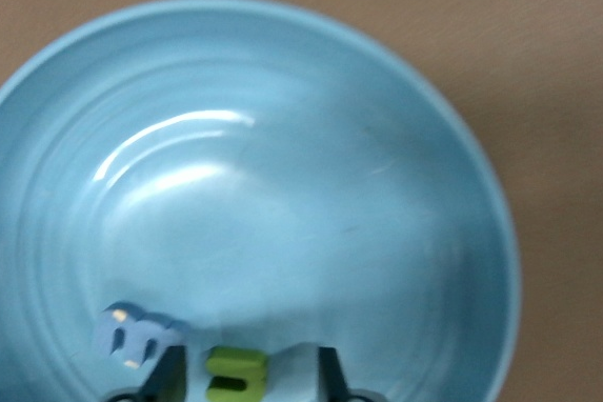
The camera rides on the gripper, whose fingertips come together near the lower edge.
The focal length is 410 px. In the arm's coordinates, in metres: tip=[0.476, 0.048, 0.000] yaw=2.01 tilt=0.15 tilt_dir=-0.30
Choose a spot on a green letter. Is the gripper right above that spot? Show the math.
Green letter: at (238, 376)
Where the gripper would land: (250, 382)
Error right in the picture ≈ -0.004 m
Error up in the picture ≈ 0.006 m
Picture right, in the arm's axes = (cos(yaw), sin(yaw)) = (cos(2.01), sin(2.01)) = (-0.425, 0.905)
Picture up, in the arm's axes = (-sin(yaw), cos(yaw)) = (-0.905, -0.425)
Move = error right × picture right + error up × picture up = -0.004 × (-0.425, 0.905) + 0.006 × (-0.905, -0.425) = (-0.004, -0.006) m
New position = tip + move = (0.476, 0.048) + (-0.004, -0.006) = (0.472, 0.042) m
Length of the move = √((-0.004)² + (-0.006)²) = 0.007 m
Lined up (within 0.02 m)? 0.007 < 0.02, so yes
